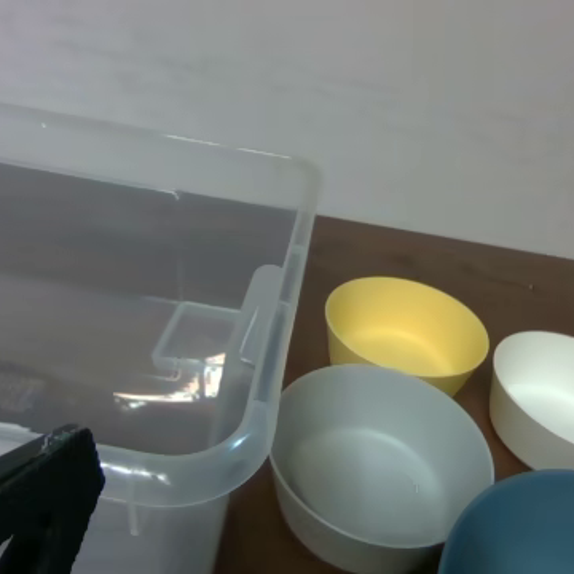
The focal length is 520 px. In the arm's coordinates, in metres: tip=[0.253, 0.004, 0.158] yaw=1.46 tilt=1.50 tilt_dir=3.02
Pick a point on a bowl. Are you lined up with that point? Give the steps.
Bowl: pixel (383, 469)
Spot straight below the gripper: below the image
Gap right in the image ≈ 0.047 m
Gap up in the image ≈ 0.147 m
Image right, in the arm's axes = (cos(yaw), sin(yaw)) = (cos(1.46), sin(1.46)) = (0.111, 0.994)
Image up, in the arm's axes = (-sin(yaw), cos(yaw)) = (-0.994, 0.111)
Move = gap right × image right + gap up × image up = 0.047 × (0.111, 0.994) + 0.147 × (-0.994, 0.111) = (-0.141, 0.063) m
Target = tip + move = (0.253, 0.004) + (-0.141, 0.063) = (0.112, 0.067) m
Length of the move = √((-0.141)² + 0.063²) = 0.154 m
Lined up (within 0.02 m)? 0.154 ≥ 0.02, so no
